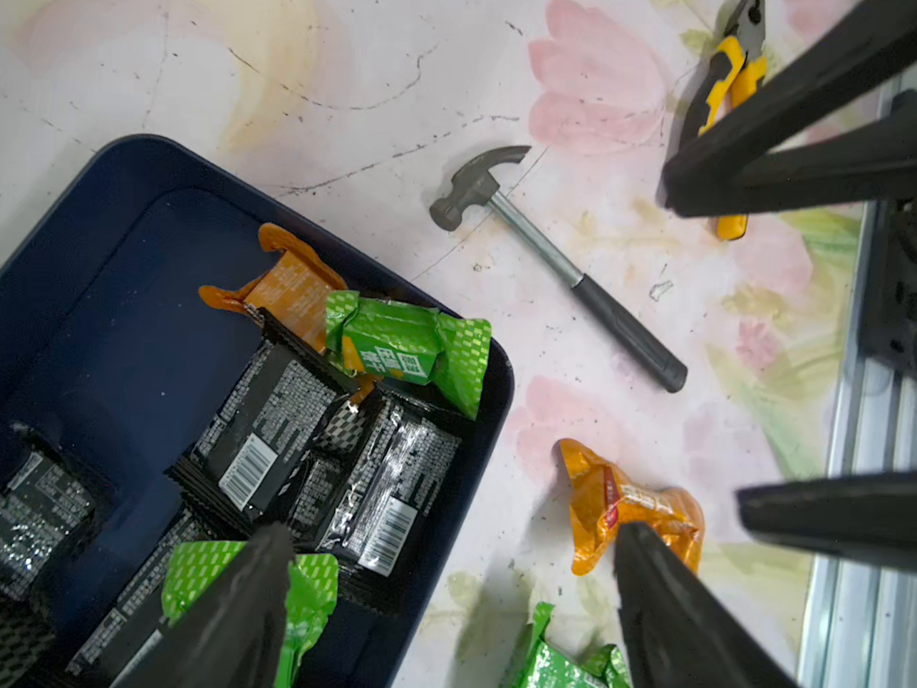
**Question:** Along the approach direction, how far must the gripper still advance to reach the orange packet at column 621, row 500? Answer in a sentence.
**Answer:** The fingertips would draw even with the orange packet at column 621, row 500 after a forward move of 9.8 cm.

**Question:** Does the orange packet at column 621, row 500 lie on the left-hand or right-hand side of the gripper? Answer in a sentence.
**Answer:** Horizontally, the orange packet at column 621, row 500 is offset from the gripper to the right.

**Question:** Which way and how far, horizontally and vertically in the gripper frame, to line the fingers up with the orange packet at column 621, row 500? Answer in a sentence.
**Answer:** The in-plane displacement from the gripper axis to the orange packet at column 621, row 500 amounts to 8.1 cm right and 10.3 cm down.

